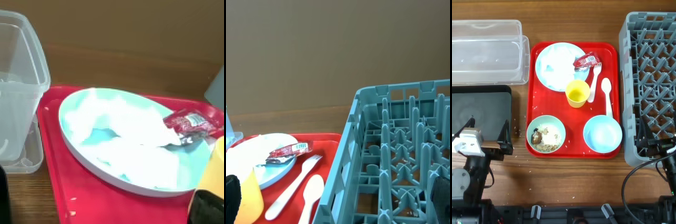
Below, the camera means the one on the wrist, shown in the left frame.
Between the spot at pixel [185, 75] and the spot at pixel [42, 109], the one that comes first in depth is the spot at pixel [42, 109].
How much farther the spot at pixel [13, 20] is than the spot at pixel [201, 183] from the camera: 7.2 centimetres.
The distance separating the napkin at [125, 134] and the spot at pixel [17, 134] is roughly 14.7 centimetres.
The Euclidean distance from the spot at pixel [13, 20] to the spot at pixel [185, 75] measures 37.9 centimetres.
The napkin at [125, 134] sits 42.6 centimetres from the camera.
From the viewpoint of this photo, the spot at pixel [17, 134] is 32.3 centimetres away.
